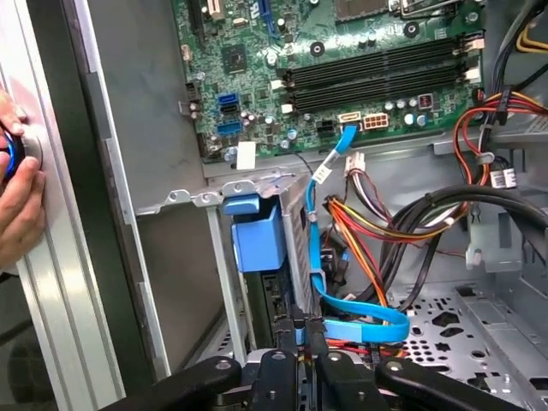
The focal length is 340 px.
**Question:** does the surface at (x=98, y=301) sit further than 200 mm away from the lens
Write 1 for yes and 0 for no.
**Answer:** 1

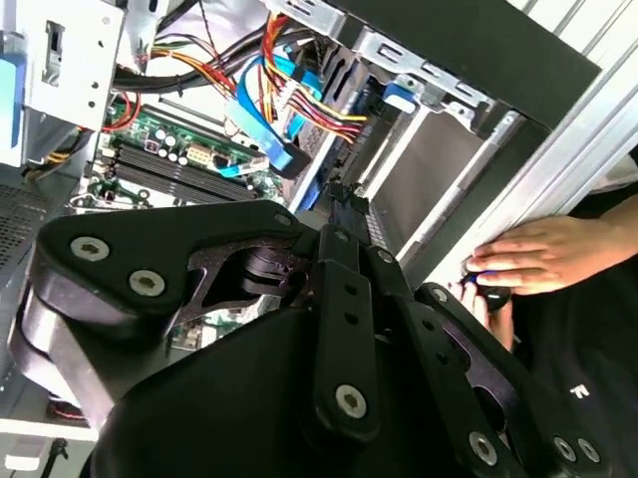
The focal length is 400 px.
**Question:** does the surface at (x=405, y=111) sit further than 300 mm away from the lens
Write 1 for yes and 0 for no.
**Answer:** 0

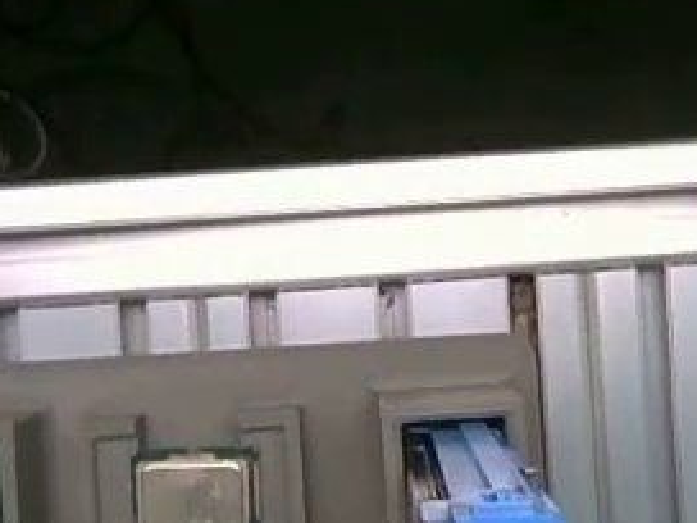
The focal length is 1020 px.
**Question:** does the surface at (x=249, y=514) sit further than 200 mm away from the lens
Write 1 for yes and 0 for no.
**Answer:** 1

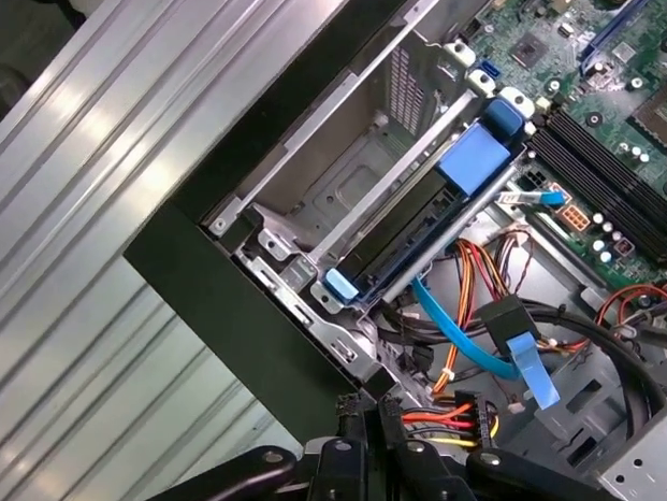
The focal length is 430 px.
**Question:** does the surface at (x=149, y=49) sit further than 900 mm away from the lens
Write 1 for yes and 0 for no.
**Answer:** 0

